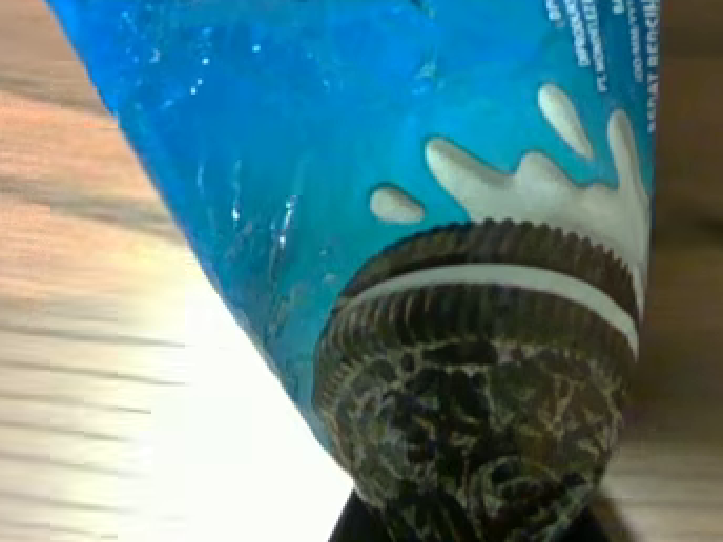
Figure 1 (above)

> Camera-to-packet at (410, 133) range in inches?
2.7
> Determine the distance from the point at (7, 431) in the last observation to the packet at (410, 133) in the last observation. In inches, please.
3.4
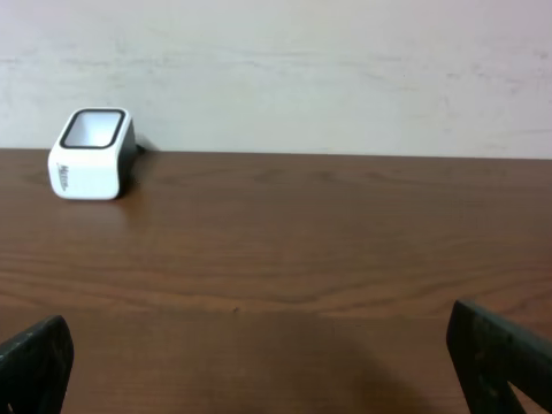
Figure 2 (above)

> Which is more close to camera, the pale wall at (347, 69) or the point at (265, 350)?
point at (265, 350)
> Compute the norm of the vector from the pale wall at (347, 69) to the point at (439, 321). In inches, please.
14.5
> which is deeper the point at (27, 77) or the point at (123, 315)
point at (27, 77)
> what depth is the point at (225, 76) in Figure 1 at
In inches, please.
2.9
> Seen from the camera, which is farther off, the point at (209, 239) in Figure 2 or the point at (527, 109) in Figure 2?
point at (527, 109) in Figure 2
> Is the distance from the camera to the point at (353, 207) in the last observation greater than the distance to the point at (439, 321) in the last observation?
yes
